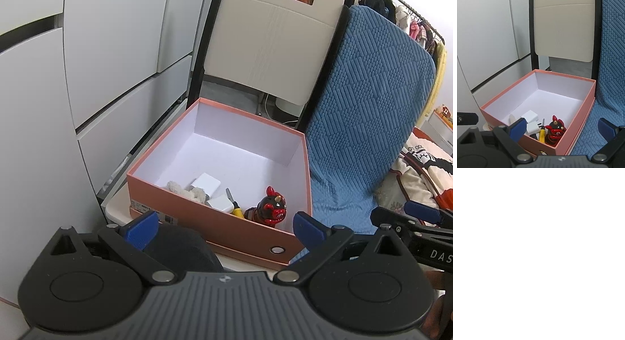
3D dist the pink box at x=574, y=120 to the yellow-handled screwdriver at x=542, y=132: 146 mm.
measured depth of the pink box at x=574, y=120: 328 mm.
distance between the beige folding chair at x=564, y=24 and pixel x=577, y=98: 334 mm.
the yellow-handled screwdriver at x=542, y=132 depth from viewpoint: 425 mm.
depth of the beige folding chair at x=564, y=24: 493 mm.
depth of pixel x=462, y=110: 517 mm.
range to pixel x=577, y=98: 576 mm.
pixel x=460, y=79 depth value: 494 mm.
